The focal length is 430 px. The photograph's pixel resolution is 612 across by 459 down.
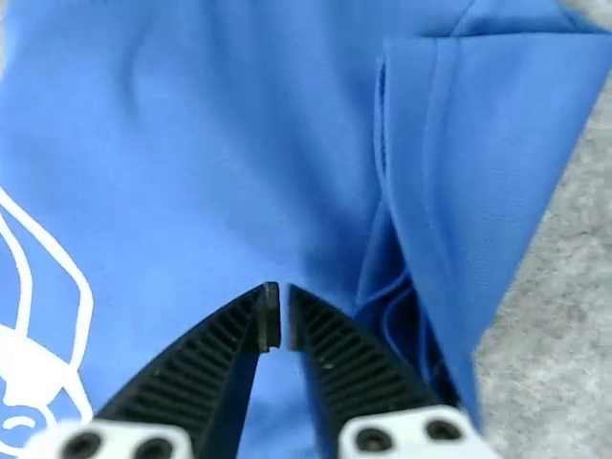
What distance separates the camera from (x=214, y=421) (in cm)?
8.1

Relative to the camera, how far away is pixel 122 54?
0.475 ft

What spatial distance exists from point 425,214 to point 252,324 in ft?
0.211

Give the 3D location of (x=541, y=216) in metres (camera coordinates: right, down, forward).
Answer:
(0.078, -0.002, 0.138)

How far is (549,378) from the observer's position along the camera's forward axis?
5.90 inches

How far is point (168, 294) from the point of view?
162mm

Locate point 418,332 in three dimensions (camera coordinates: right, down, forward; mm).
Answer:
(42, 36, 146)

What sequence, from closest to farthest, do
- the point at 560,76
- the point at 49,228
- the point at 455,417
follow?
1. the point at 455,417
2. the point at 560,76
3. the point at 49,228

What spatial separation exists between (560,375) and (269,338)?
0.104 m

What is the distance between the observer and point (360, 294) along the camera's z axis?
147 millimetres

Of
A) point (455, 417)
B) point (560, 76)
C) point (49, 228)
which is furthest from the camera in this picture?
point (49, 228)

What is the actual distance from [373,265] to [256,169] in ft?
0.167

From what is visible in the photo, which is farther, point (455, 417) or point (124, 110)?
point (124, 110)

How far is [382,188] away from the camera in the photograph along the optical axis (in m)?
0.141

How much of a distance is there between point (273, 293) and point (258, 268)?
3.0 cm

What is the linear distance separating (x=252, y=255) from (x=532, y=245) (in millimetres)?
93

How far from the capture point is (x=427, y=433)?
0.244 feet

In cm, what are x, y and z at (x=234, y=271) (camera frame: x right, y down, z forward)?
(-2.1, 1.7, 15.6)

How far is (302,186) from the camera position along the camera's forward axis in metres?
0.147

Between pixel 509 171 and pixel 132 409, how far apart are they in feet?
0.401

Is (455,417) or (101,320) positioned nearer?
(455,417)

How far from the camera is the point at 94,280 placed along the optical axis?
0.166 m
